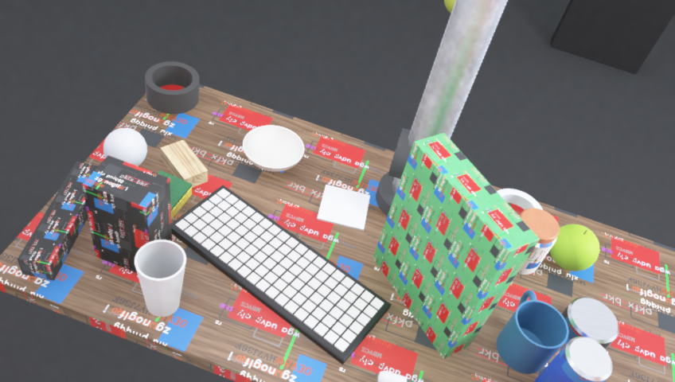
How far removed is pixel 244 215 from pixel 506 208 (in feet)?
1.48

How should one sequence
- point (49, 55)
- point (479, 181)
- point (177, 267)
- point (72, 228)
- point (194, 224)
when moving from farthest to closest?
point (49, 55), point (194, 224), point (72, 228), point (177, 267), point (479, 181)

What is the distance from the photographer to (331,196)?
44.85 inches

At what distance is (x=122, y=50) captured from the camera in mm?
2524

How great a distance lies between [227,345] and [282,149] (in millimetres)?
419

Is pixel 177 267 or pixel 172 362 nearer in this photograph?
pixel 177 267

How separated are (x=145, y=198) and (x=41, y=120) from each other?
1.56 metres

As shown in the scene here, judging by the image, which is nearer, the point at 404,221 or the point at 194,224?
the point at 404,221

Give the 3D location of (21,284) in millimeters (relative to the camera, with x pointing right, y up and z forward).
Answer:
(-461, -136, 923)

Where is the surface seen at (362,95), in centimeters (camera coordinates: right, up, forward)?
(10.3, 38.9, 259.2)

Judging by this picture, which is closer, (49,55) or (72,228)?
(72,228)

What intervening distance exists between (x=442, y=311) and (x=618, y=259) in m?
0.44

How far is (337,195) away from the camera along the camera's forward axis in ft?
3.75

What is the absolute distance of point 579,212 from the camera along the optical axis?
234.6 cm

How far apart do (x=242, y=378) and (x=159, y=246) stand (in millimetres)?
220

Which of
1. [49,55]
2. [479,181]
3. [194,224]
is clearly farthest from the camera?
[49,55]

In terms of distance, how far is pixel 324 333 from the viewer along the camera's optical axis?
935 millimetres

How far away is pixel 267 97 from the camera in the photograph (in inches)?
97.75

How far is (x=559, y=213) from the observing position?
1.22 meters

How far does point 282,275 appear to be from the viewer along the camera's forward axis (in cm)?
99.4

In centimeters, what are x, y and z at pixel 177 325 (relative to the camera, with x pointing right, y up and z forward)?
(-23.2, -19.6, 92.2)

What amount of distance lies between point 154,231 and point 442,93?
0.46 meters

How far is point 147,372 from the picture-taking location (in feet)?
5.45
